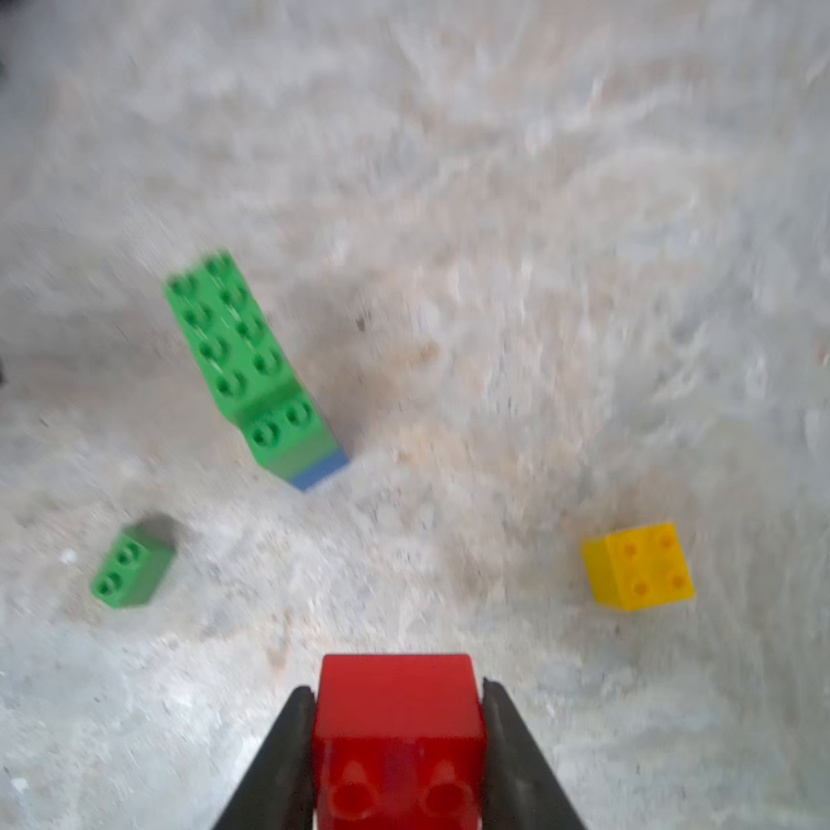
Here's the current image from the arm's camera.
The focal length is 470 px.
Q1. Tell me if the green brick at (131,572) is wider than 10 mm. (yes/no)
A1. yes

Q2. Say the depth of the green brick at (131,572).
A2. 242 mm

